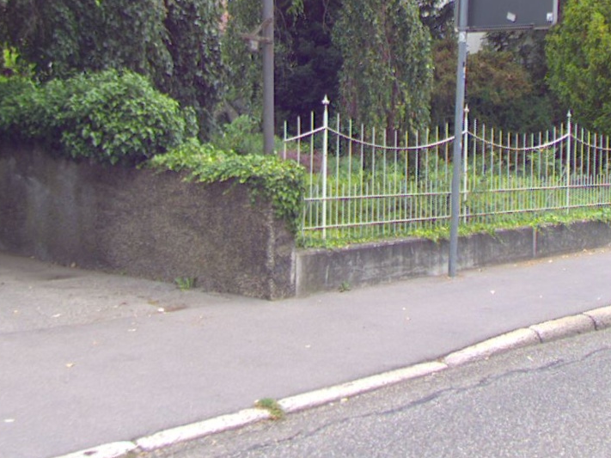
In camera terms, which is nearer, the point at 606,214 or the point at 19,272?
the point at 19,272

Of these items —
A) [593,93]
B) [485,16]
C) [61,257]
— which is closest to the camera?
[485,16]

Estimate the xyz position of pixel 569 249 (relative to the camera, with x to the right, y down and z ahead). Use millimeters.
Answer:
(3210, 223, 10772)

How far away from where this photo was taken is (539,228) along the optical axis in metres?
10.3

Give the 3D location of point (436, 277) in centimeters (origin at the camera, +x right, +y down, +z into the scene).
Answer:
(127, 45, 865)

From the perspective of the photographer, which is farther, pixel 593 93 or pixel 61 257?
pixel 593 93

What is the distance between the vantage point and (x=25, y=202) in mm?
9213

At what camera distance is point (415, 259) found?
8717mm

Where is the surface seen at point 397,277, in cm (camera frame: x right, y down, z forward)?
(88, 45, 846)

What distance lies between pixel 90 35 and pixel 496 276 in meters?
5.03

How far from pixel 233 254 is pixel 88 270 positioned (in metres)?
1.72

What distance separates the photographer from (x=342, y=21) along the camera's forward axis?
35.3 ft

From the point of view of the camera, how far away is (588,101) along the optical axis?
619 inches

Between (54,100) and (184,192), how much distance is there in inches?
73.2

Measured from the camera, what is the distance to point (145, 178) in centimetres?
814

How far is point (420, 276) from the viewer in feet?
28.3

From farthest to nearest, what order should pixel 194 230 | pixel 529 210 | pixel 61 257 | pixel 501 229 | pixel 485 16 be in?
pixel 529 210, pixel 501 229, pixel 61 257, pixel 485 16, pixel 194 230

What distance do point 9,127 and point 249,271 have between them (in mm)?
3367

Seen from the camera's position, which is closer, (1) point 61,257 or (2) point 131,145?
(2) point 131,145

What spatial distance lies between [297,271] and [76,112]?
2.67 metres

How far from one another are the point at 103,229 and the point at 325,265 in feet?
7.72

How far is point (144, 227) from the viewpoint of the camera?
818cm

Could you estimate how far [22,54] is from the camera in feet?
38.7
